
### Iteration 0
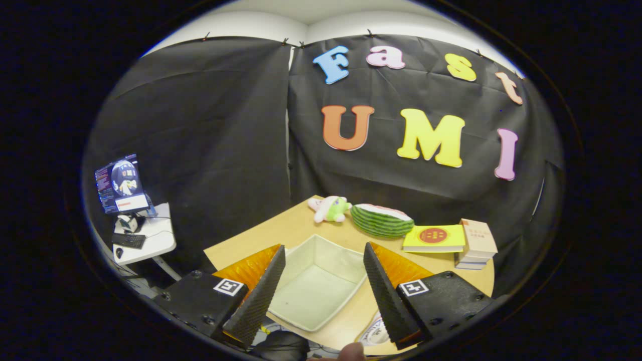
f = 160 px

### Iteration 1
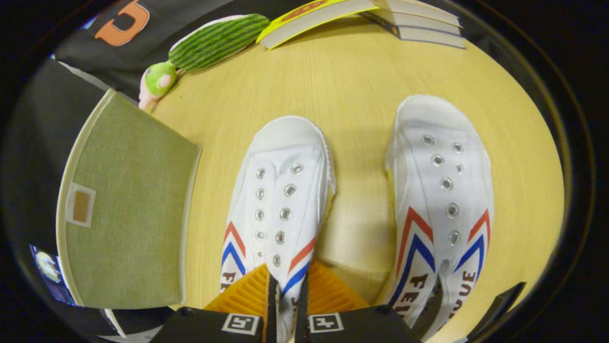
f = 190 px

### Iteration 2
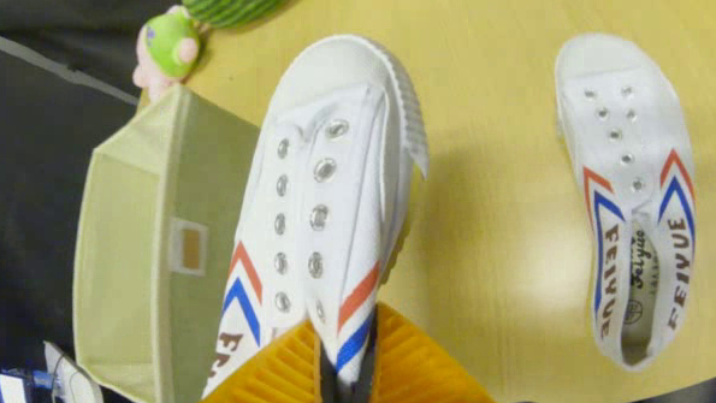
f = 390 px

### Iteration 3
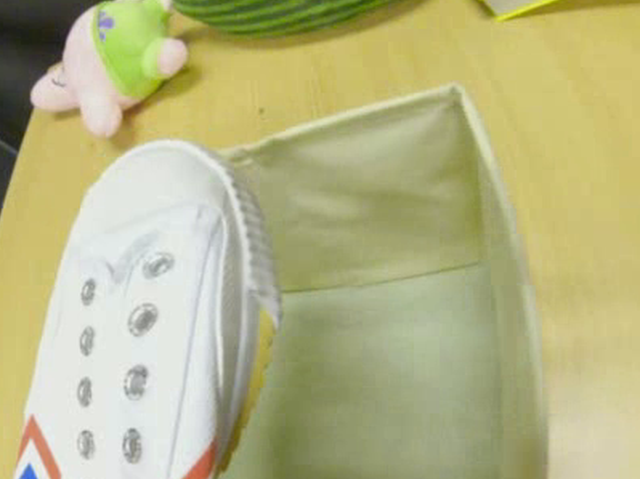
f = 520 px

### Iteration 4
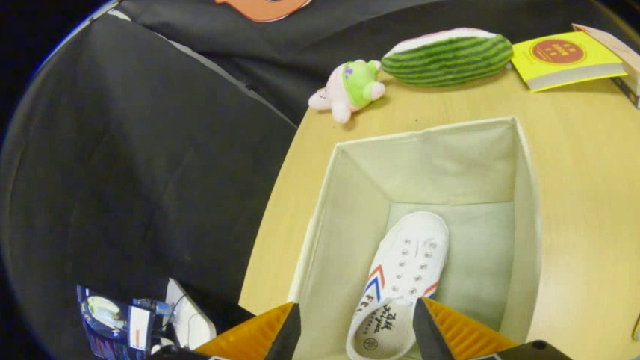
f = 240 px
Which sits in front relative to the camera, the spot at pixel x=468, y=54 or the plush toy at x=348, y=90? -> spot at pixel x=468, y=54
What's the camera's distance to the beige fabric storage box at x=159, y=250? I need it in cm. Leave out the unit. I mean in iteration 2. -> 22.8
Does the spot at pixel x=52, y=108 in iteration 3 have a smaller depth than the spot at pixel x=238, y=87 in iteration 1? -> No.
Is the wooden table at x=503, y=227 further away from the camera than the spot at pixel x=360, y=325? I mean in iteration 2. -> Yes.
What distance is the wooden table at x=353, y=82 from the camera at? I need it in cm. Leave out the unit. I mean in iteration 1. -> 22.4
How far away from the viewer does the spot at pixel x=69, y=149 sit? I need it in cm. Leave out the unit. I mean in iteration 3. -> 59.3
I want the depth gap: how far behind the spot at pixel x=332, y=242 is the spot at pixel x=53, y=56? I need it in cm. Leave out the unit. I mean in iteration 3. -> 43.4
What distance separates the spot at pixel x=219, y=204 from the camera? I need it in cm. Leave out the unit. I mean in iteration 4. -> 95.8
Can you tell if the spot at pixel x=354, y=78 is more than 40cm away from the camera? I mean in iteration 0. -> Yes.
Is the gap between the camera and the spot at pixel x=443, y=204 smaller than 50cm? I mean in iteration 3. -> Yes.
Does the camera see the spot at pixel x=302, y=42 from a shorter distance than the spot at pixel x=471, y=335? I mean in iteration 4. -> No.
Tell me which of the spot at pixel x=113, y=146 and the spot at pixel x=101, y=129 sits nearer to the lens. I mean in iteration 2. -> spot at pixel x=113, y=146
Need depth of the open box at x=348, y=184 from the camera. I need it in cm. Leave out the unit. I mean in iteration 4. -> 26.9
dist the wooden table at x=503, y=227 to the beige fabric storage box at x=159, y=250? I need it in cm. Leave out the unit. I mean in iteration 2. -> 24.2
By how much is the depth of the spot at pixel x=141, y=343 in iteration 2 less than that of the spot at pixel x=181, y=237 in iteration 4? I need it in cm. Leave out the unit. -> 51.2
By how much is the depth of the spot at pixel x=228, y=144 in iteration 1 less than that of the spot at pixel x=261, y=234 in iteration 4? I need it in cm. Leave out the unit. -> 32.5
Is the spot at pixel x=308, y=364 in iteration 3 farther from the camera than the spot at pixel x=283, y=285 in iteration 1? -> Yes.
